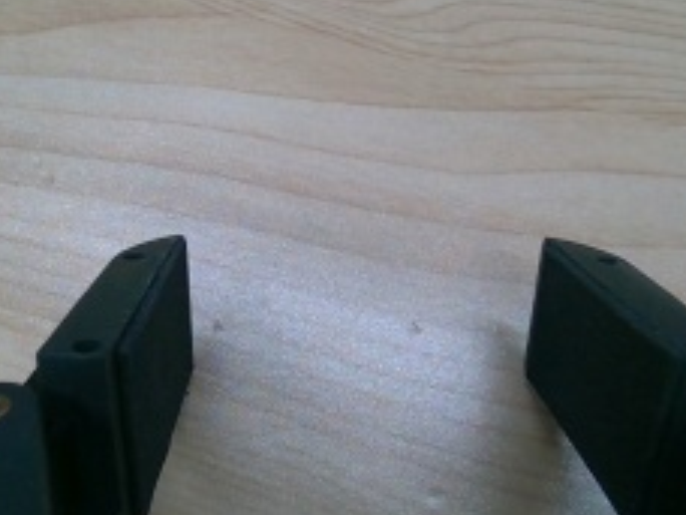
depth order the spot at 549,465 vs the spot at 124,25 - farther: the spot at 124,25
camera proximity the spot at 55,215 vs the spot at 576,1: the spot at 55,215
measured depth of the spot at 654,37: 14.8 centimeters
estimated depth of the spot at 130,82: 13.4 centimeters
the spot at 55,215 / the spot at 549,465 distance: 9.3 centimeters
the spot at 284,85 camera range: 13.5 centimeters
